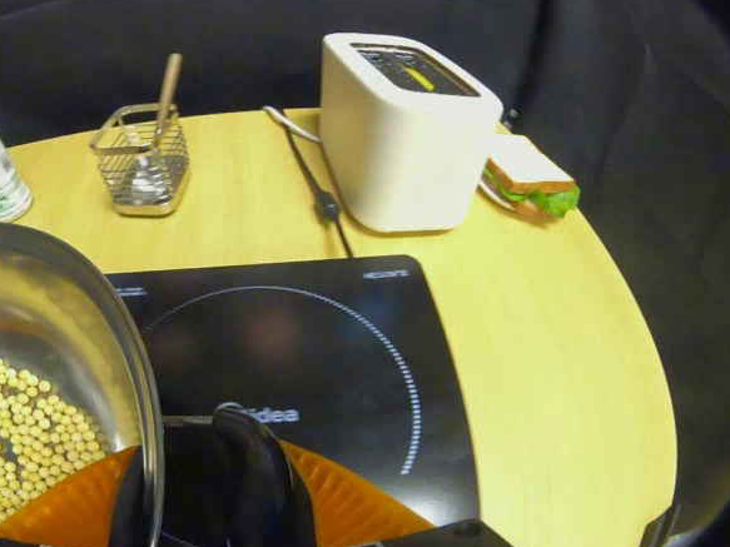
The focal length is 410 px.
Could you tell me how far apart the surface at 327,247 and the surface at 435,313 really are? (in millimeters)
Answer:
143 mm
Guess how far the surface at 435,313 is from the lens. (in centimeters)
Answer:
30.0 cm
